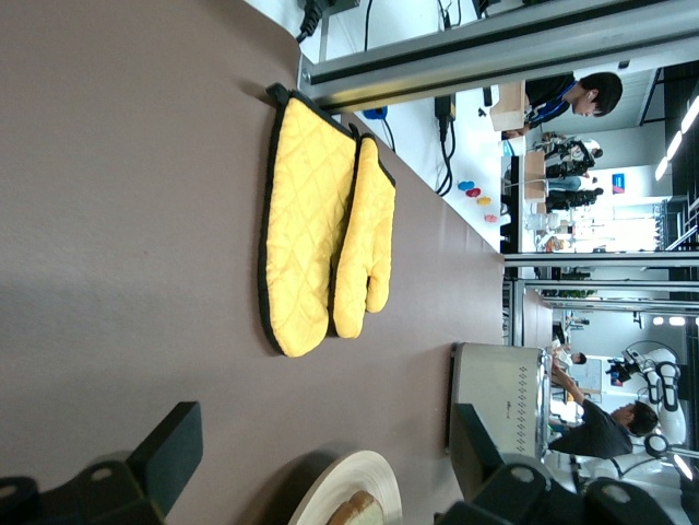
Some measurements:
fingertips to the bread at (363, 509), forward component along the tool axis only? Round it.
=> 25cm
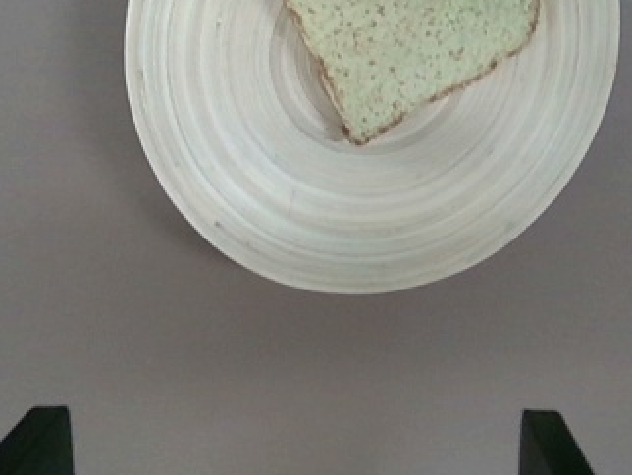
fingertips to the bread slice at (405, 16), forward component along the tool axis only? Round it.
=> 30cm
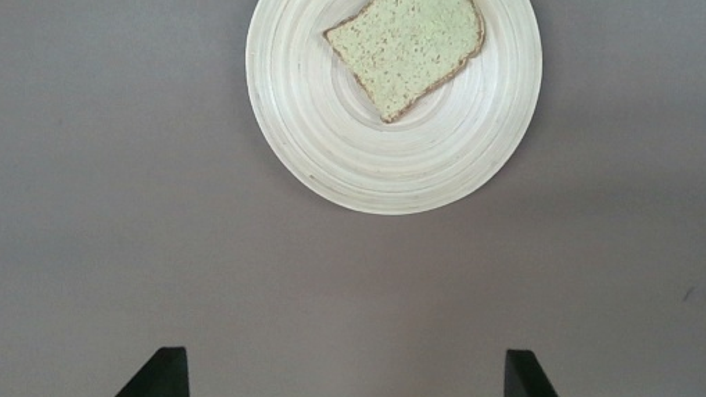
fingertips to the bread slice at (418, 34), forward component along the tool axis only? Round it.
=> 40cm
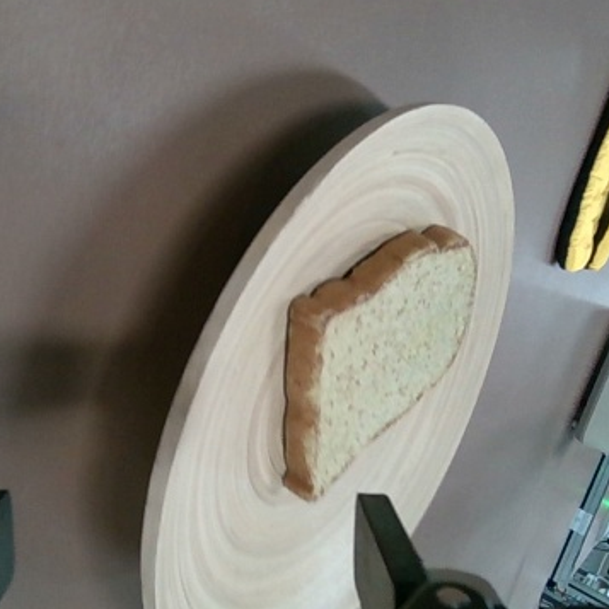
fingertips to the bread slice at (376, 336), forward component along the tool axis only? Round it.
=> 17cm
